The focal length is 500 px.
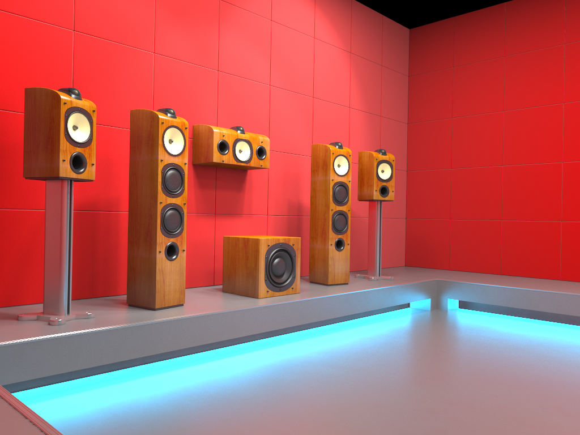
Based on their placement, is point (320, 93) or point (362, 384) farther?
point (320, 93)

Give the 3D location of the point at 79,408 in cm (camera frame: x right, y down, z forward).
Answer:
(-79, 72, 189)

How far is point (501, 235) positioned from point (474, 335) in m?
1.65

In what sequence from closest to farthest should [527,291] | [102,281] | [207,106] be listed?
[102,281] → [207,106] → [527,291]

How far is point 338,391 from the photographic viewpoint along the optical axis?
7.02 feet

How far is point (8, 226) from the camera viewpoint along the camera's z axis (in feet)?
8.42

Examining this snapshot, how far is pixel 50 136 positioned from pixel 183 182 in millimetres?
696

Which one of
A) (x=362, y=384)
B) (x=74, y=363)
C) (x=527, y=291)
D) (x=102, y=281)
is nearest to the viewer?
(x=74, y=363)

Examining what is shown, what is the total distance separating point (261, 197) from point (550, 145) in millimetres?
2549

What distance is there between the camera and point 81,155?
2279mm

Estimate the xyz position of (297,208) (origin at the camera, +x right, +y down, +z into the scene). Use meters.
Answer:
(0.06, -0.08, 4.10)

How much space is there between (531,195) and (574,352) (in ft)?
6.25

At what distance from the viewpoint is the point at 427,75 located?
5.14 metres

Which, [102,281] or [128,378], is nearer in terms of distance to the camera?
[128,378]

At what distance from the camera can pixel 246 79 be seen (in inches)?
145

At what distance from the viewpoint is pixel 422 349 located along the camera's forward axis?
2852 mm

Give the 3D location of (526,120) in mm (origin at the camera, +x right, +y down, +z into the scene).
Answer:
(2098, -857, 4457)

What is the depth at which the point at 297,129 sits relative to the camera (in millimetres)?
4085

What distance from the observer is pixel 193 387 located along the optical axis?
2154 millimetres

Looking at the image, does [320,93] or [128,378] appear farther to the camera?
[320,93]

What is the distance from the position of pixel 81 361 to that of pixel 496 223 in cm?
381

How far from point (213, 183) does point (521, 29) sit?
10.3ft

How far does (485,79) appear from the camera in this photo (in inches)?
186
